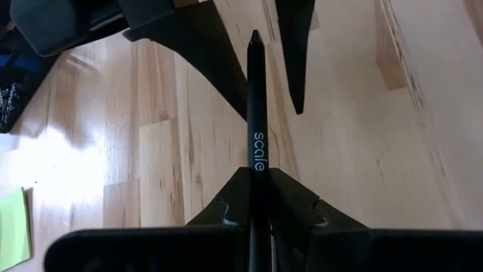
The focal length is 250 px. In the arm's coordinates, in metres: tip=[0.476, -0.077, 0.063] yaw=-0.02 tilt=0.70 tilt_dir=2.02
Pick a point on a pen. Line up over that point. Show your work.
Pen: at (257, 120)
Going straight down, the gripper lands at: (294, 189)
Gap right in the picture ≈ 0.001 m
Gap up in the picture ≈ 0.023 m
Picture right, in the arm's axes = (cos(yaw), sin(yaw)) = (cos(-0.02), sin(-0.02)) = (1.000, -0.020)
Picture up, in the arm's axes = (-sin(yaw), cos(yaw)) = (0.020, 1.000)
Move = gap right × picture right + gap up × picture up = 0.001 × (1.000, -0.020) + 0.023 × (0.020, 1.000) = (0.001, 0.023) m
Goal = tip + move = (0.476, -0.077) + (0.001, 0.023) = (0.477, -0.054) m
Length of the move = √(0.001² + 0.023²) = 0.023 m
Lined up already (within 0.02 m)? 0.023 ≥ 0.02, so no
